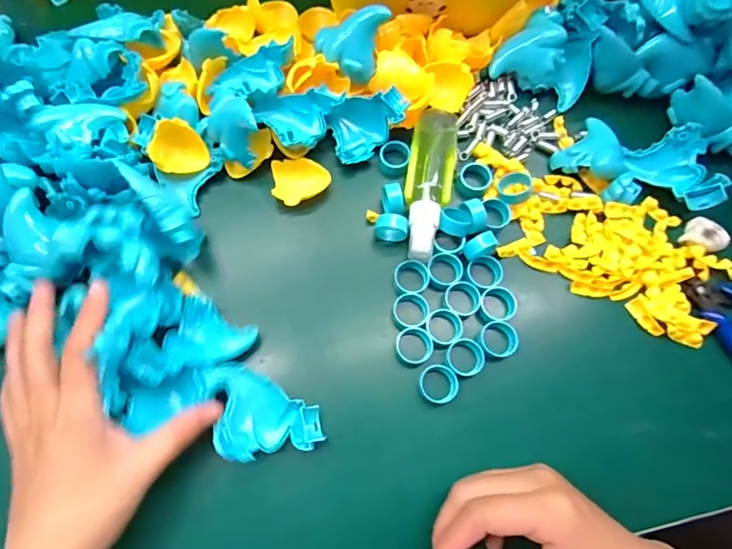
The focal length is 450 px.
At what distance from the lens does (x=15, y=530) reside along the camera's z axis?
0.225 metres

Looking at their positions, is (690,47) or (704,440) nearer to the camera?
(704,440)

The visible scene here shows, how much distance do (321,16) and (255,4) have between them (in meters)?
0.063

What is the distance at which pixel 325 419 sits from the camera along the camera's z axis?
0.325 metres

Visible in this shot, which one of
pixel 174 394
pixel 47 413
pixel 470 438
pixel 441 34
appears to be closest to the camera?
pixel 47 413

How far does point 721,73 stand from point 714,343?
21.7 centimetres

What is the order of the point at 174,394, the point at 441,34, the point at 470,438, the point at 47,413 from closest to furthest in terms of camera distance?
the point at 47,413 < the point at 174,394 < the point at 470,438 < the point at 441,34

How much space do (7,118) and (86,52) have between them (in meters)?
0.083

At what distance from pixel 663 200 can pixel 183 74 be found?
402mm

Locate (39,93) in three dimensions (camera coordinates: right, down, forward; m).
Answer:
(-0.270, -0.149, 0.354)

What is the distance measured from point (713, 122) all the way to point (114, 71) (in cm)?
47.3

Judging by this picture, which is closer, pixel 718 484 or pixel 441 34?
pixel 718 484

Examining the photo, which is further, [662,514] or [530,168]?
[530,168]

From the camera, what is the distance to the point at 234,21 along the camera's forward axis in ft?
1.325

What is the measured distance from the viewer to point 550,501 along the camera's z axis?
0.235m

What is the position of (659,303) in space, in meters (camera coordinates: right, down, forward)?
(0.208, 0.021, 0.332)

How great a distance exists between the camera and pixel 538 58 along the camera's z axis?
0.381 m

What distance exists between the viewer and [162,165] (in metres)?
0.340

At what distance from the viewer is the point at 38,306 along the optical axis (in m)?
0.263

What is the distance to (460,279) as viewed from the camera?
13.12 inches

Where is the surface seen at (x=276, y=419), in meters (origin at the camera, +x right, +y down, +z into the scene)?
(-0.062, 0.100, 0.299)

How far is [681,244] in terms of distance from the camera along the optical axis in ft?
1.163

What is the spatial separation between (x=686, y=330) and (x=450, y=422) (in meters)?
0.175
